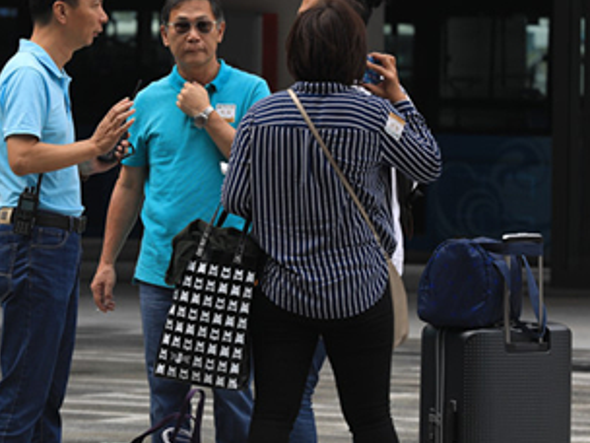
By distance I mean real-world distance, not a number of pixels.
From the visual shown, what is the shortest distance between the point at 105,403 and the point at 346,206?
9.50 meters

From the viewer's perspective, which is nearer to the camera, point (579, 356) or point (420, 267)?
point (579, 356)

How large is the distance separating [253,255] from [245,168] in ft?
0.90

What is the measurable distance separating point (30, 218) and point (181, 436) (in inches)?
39.4

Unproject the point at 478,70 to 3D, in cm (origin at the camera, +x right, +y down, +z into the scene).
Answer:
(189, -155, 4078)

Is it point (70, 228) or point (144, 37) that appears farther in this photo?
point (144, 37)

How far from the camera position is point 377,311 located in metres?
12.2

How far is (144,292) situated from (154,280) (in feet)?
0.63

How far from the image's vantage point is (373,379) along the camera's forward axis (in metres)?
12.2

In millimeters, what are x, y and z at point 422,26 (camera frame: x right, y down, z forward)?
(1321, -2027, 41190)

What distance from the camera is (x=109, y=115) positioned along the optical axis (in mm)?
12659

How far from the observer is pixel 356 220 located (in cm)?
1219

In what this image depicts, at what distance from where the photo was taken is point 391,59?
41.8 ft

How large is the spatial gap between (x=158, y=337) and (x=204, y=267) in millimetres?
1161

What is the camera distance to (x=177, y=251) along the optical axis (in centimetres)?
1263

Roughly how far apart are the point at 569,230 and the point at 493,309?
2264cm

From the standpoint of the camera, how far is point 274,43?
106ft

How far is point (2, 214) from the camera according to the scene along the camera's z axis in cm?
1314

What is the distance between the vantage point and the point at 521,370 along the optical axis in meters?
13.5

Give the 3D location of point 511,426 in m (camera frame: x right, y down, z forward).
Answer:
(0.74, 0.70, 13.50)

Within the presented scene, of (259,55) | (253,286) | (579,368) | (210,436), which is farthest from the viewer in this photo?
(259,55)

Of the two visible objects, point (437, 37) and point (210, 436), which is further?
point (437, 37)

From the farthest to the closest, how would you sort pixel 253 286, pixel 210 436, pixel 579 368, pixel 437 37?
pixel 437 37
pixel 579 368
pixel 210 436
pixel 253 286
